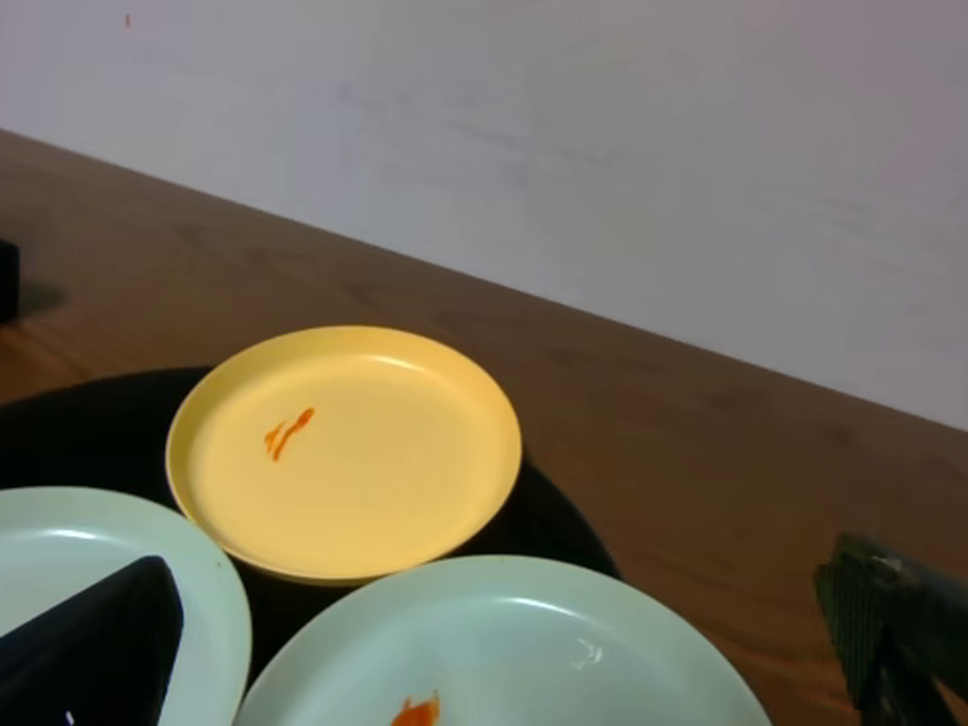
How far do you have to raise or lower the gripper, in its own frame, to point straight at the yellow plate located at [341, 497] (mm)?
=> 130 millimetres down.
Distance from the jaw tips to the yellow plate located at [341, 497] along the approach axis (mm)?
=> 201 millimetres.
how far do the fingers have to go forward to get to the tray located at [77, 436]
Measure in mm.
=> 226 millimetres.
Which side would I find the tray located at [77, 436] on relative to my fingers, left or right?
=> Left.
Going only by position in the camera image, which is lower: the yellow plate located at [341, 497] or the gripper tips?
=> The gripper tips.
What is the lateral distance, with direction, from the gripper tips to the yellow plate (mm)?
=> 73 millimetres to the left.
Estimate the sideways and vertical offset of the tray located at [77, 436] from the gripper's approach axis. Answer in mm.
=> 218 millimetres to the left, then 110 millimetres down.
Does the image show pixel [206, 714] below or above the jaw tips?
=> Below.
